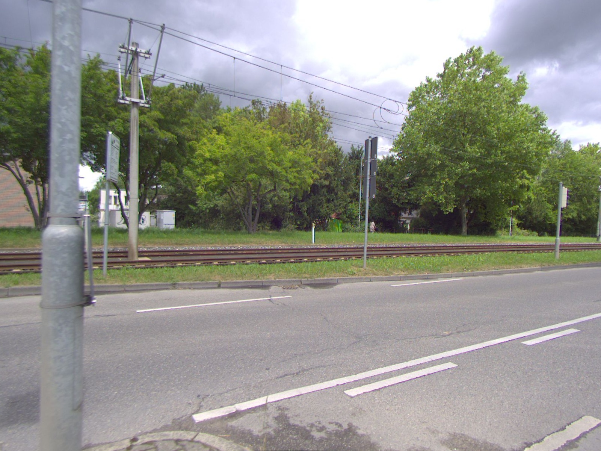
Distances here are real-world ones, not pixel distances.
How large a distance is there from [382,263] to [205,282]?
5.39m

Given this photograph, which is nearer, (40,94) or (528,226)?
(40,94)

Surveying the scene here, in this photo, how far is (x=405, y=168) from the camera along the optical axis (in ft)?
136

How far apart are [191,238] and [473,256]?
41.9ft

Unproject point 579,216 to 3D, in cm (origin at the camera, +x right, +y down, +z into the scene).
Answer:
(4639, -149, 6204)

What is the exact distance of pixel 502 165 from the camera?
3595 cm

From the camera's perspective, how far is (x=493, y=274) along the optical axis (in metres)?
11.3

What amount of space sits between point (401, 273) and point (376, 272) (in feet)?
2.62

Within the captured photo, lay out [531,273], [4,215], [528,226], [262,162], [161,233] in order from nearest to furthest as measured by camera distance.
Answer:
[531,273]
[161,233]
[262,162]
[4,215]
[528,226]

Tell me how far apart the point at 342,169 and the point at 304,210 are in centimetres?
564

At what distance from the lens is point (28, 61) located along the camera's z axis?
1.43 m

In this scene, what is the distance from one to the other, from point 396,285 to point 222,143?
51.1 ft

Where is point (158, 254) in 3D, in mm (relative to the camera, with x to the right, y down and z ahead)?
(-5396, 1061, 13959)

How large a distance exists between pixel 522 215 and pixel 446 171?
118ft

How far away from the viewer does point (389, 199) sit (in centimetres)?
4090

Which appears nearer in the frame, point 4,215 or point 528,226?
point 4,215

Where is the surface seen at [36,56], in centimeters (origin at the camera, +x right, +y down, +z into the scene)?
(-103, -63, 144)

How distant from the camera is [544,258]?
1488 centimetres

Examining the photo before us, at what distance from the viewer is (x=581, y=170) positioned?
63882 mm

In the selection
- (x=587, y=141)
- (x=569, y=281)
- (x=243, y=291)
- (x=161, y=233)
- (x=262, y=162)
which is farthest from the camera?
(x=587, y=141)

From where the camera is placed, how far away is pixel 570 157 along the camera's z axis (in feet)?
210

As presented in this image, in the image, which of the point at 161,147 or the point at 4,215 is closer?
the point at 161,147

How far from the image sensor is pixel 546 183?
2470 inches
